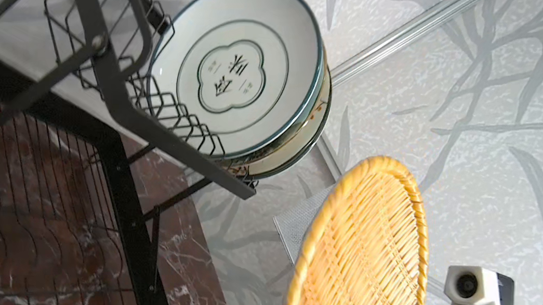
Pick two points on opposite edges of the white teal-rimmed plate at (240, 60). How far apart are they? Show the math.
Real size ≈ 16.2 cm
Opposite edges: (187, 109), (311, 11)
Size in pixels = √((311 - 187)² + (109 - 11)²) = 158 px
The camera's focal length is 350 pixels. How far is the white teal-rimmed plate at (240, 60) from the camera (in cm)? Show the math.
Distance = focal length · real size / size in pixels = 350 · 16.2 / 158 = 35.9 cm
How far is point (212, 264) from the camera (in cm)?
87.1
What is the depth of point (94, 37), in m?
0.24
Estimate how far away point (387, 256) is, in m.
0.24
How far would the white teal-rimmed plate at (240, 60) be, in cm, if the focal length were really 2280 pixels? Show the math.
Distance = focal length · real size / size in pixels = 2280 · 16.2 / 158 = 233.8 cm
